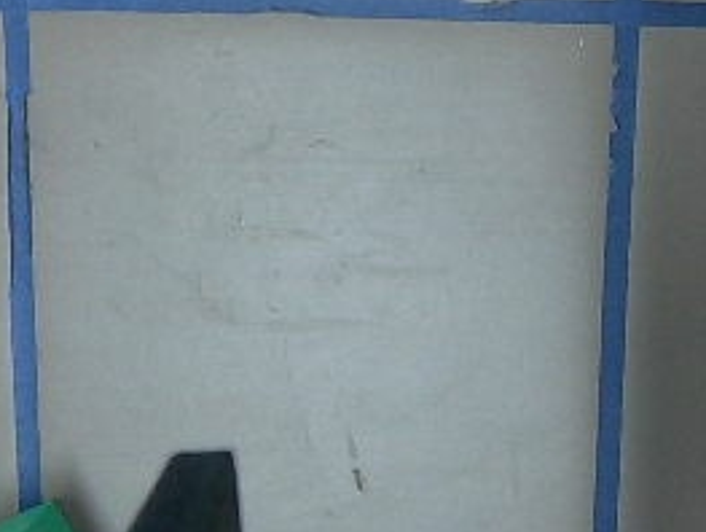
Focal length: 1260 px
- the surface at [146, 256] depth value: 52.0 cm
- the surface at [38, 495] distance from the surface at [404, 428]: 15.7 cm
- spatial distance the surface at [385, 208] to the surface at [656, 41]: 12.4 cm
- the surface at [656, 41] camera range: 46.4 cm
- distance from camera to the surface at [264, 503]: 53.8 cm
